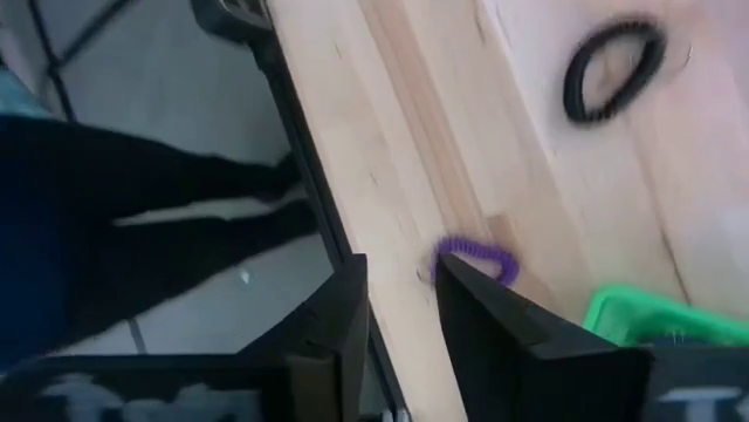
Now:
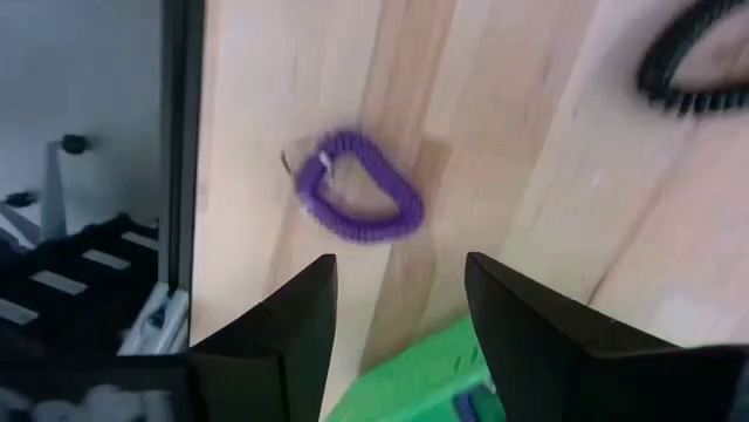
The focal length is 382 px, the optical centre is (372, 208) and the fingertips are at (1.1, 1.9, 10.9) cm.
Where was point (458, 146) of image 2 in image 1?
[509, 210]
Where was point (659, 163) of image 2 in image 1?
[627, 148]
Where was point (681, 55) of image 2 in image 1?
[580, 93]
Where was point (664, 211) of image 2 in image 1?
[659, 169]
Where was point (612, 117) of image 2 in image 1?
[577, 142]
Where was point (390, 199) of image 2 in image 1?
[493, 263]
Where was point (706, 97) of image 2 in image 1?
[612, 105]
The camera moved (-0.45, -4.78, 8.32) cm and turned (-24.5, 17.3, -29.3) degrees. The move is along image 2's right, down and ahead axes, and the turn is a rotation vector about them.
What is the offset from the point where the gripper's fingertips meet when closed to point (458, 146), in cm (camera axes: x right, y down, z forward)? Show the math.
Same point in image 1: (509, 210)
Lens distortion: small
Corrected for the turn = (509, 210) rotated by (24.5, -17.3, 29.3) degrees = (419, 89)
Shift in y = 89 - 146 = -57 px
Pixels from centre = 89 - 208 = -119 px
Depth = (focal length · move down - pixels from centre · move ahead) / shift = (382 · (-4.78) - (-119) · 8.32) / (-57) = (-1825.96 - (-990.08)) / (-57) = -835.88 / (-57) = 14.7 cm
Right of the camera = (x - centre x) · depth / focal length = (458 - 372) · 14.7 / 382 = 3.3 cm
Down from the camera = (y - centre y) · depth / focal length = (146 - 208) · 14.7 / 382 = -2.4 cm
Offset = (right, down, depth) - fingertips = (3.3, -2.4, 14.7) - (1.1, 1.9, 10.9) = (2.2, -4.3, 3.8) cm
Between the fingers? no
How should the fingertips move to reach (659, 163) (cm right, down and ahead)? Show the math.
Same point in image 1: (627, 148)
Lens distortion: small
Corrected for the turn = (627, 148) rotated by (24.5, -17.3, 29.3) degrees = (538, 95)
Shift in x = 538 - 659 = -121 px
Pixels from centre = 538 - 372 = 166 px
Depth = (focal length · move right - pixels from centre · move ahead) / shift = (382 · (-0.45) - 166 · 8.32) / (-121) = (-171.9 - 1381.12) / (-121) = -1553.02 / (-121) = 12.8 cm
Right of the camera ≈ 9.8 cm
Down from the camera ≈ -1.5 cm
Offset = (right, down, depth) - fingertips = (9.8, -1.5, 12.8) - (1.1, 1.9, 10.9) = (8.7, -3.4, 1.9) cm
Between the fingers? no
